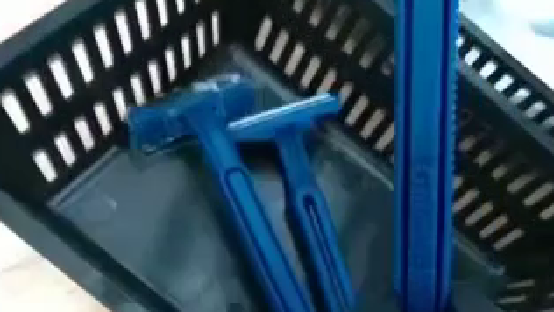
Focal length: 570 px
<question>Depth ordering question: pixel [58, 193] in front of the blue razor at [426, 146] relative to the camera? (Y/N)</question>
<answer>N.</answer>
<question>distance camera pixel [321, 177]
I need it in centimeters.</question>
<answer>About 19.4 cm.</answer>
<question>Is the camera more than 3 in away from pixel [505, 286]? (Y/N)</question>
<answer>Y.</answer>
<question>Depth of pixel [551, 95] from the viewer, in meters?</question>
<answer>I'd estimate 0.164 m.</answer>
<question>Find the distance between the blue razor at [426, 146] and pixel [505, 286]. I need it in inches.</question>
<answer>4.6 in</answer>
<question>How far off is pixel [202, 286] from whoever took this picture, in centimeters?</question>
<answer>Maybe 17.1 cm.</answer>
